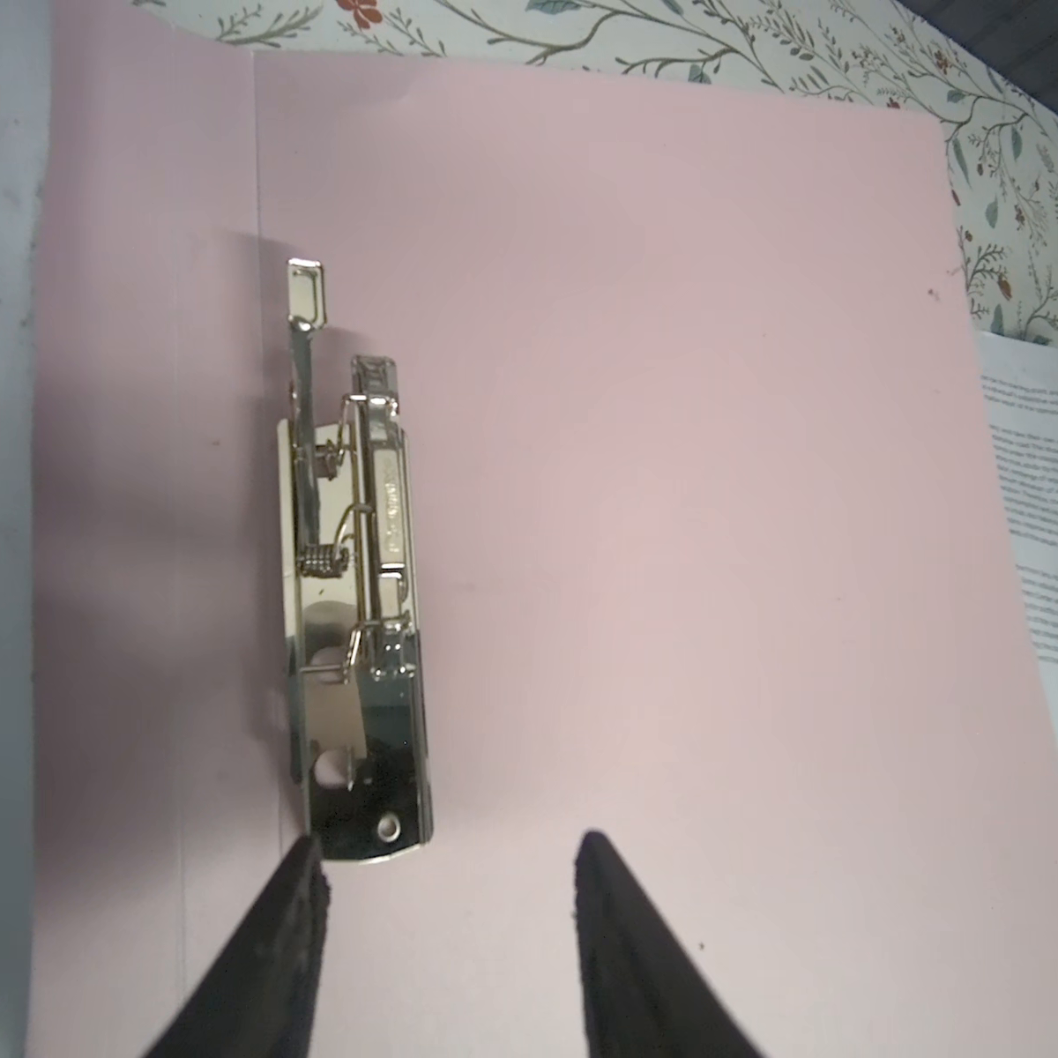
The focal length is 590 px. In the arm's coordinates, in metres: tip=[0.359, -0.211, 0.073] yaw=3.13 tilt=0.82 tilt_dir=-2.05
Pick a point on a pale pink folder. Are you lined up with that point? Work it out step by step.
Pale pink folder: at (650, 277)
Going straight down, the gripper lands at: (351, 815)
Gap right in the picture ≈ 0.083 m
Gap up in the picture ≈ 0.143 m
Picture right, in the arm's axes = (cos(yaw), sin(yaw)) = (cos(3.13), sin(3.13)) = (-1.000, 0.012)
Picture up, in the arm's axes = (-sin(yaw), cos(yaw)) = (-0.012, -1.000)
Move = gap right × picture right + gap up × picture up = 0.083 × (-1.000, 0.012) + 0.143 × (-0.012, -1.000) = (-0.085, -0.142) m
New position = tip + move = (0.359, -0.211) + (-0.085, -0.142) = (0.274, -0.353) m
Distance to move = √((-0.085)² + (-0.142)²) = 0.165 m
Lined up (within 0.02 m)? 0.165 ≥ 0.02, so no
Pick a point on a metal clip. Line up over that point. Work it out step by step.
Metal clip: at (350, 575)
Going straight down, the gripper lands at: (351, 815)
Gap right in the picture ≈ -0.005 m
Gap up in the picture ≈ 0.051 m
Picture right, in the arm's axes = (cos(yaw), sin(yaw)) = (cos(3.13), sin(3.13)) = (-1.000, 0.012)
Picture up, in the arm's axes = (-sin(yaw), cos(yaw)) = (-0.012, -1.000)
Move = gap right × picture right + gap up × picture up = -0.005 × (-1.000, 0.012) + 0.051 × (-0.012, -1.000) = (0.004, -0.051) m
New position = tip + move = (0.359, -0.211) + (0.004, -0.051) = (0.363, -0.262) m
Distance to move = √(0.004² + (-0.051)²) = 0.051 m
Lined up to begin with (within 0.02 m)? 0.051 ≥ 0.02, so no
